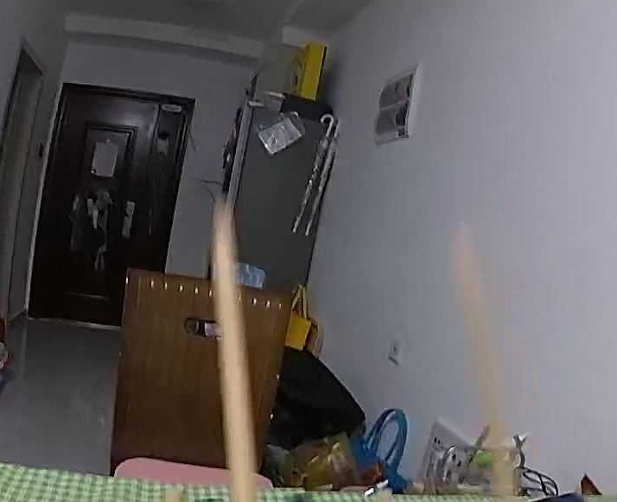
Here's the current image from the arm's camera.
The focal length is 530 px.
Query: Would you say point (x=281, y=274) or point (x=85, y=336) is farther from the camera?
Result: It would be point (x=85, y=336).
Query: Is point (x=125, y=94) less than 30ft from the camera?
Result: Yes.
Query: which of point (x=435, y=400) and point (x=246, y=55) does the camera see from farther away
Result: Point (x=246, y=55) sits farther back.
Query: Report the depth value at point (x=261, y=67). In feet, please.
Result: The camera is 14.1ft from point (x=261, y=67).
Query: If I'm looking through this camera, how far away is point (x=167, y=80) (feet)?
Result: 14.7ft or so.
